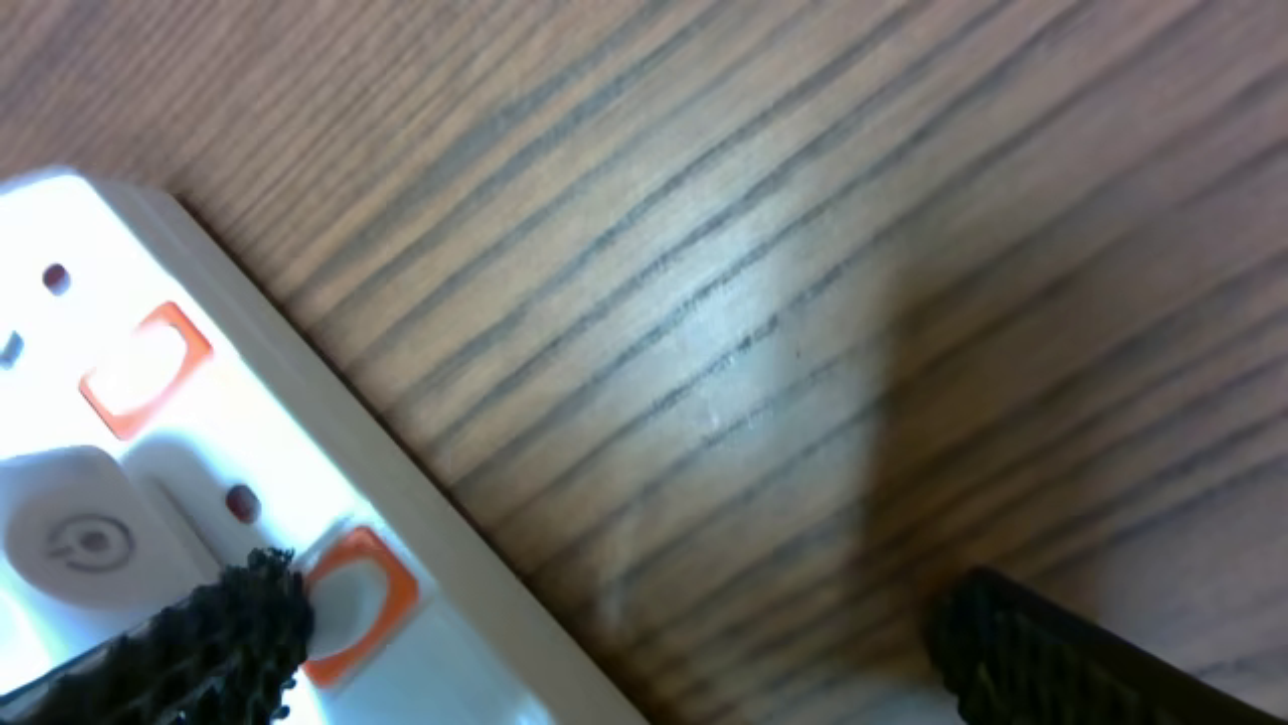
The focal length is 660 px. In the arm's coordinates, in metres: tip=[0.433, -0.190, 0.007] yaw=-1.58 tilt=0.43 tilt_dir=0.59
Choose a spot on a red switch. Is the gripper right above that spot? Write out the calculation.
Red switch: pixel (359, 591)
Spot straight below the gripper: (662, 556)
Gap right in the picture ≈ -0.044 m
Gap up in the picture ≈ -0.002 m
Picture right, in the arm's axes = (cos(yaw), sin(yaw)) = (cos(-1.58), sin(-1.58)) = (-0.009, -1.000)
Picture up, in the arm's axes = (-sin(yaw), cos(yaw)) = (1.000, -0.009)
Move = gap right × picture right + gap up × picture up = -0.044 × (-0.009, -1.000) + (-0.002) × (1.000, -0.009) = (-0.002, 0.044) m
Target = tip + move = (0.433, -0.190) + (-0.002, 0.044) = (0.431, -0.146) m
Distance to move = √((-0.002)² + 0.044²) = 0.044 m
Lined up (within 0.02 m)? 0.044 ≥ 0.02, so no
